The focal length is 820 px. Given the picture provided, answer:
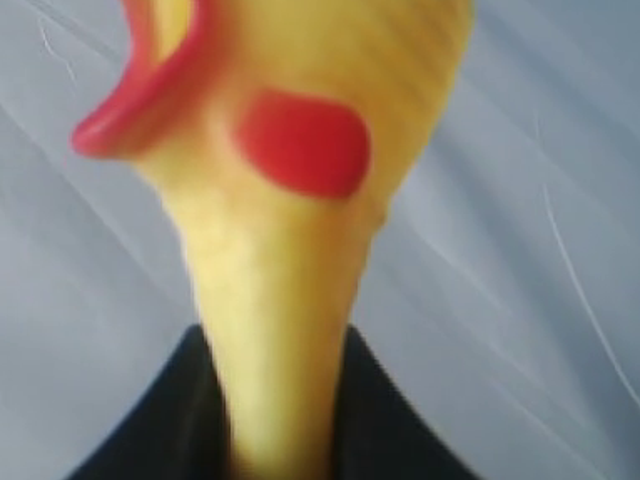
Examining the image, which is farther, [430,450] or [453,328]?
[453,328]

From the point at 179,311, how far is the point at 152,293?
26 mm

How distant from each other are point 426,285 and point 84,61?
391mm

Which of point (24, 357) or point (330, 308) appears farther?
point (24, 357)

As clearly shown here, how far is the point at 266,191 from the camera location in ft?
0.285

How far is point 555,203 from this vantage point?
98.4 cm

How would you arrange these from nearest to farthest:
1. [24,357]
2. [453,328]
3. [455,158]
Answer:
[24,357] < [453,328] < [455,158]

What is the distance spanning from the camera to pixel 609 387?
34.66 inches

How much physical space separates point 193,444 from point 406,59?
0.047 m

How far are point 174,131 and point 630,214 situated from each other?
1.039 metres

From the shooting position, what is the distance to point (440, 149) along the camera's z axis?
929mm

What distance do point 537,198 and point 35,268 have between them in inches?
23.11

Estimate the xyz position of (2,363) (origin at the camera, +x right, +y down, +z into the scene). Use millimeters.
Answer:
(-223, 86, 577)

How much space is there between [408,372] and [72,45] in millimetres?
426

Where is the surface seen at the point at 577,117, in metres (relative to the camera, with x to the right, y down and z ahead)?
(0.334, -0.160, 1.089)

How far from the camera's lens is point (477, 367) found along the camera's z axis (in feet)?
2.634

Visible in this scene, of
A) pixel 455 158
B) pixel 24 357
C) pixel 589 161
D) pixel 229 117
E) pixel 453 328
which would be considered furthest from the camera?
pixel 589 161

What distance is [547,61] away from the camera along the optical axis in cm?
112.0

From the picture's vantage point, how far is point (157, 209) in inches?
27.64

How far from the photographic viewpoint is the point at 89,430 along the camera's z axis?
0.588m

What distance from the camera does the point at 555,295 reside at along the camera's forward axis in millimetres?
909

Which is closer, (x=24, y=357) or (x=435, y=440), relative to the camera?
(x=435, y=440)

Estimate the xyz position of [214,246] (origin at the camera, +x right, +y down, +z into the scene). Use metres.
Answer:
(-0.011, 0.001, 0.089)
